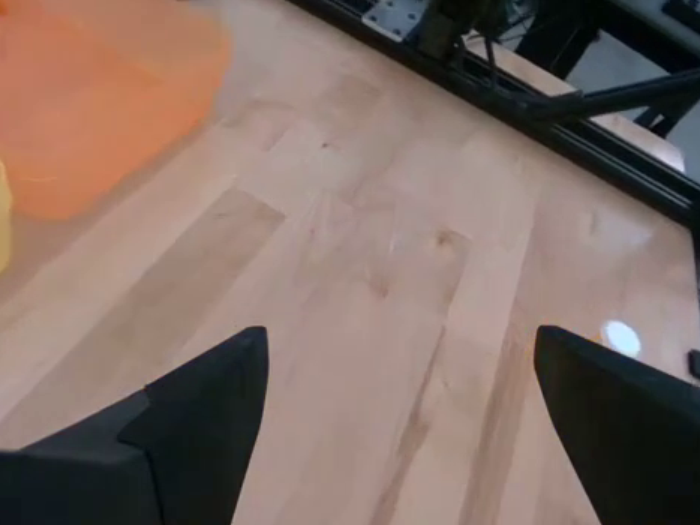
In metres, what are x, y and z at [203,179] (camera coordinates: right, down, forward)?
(-0.108, -0.061, 0.359)

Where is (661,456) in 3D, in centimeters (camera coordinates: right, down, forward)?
(4.4, 2.8, 6.7)

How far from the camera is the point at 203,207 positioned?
0.34 m

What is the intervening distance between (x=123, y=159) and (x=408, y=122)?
273 mm

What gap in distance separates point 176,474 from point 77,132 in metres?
0.35

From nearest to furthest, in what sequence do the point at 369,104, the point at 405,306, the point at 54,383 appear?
the point at 54,383 < the point at 405,306 < the point at 369,104

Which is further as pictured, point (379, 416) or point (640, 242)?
point (640, 242)

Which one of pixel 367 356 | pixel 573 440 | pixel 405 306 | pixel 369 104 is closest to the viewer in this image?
pixel 573 440

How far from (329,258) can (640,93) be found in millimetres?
361

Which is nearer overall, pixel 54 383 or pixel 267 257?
pixel 54 383

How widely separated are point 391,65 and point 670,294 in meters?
0.37

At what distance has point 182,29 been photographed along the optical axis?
36.8cm

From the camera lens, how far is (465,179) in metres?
0.46

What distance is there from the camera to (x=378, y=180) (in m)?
0.42

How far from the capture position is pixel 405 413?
0.30 m

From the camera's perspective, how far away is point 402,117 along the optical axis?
485 millimetres

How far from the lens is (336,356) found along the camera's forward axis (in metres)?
0.31

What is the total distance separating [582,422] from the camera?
8.7 centimetres

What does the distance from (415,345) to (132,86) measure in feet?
0.99

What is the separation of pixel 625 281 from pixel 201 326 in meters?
0.38

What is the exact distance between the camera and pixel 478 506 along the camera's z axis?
0.920 ft

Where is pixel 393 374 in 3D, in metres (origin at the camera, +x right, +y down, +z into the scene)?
(0.028, 0.072, 0.314)
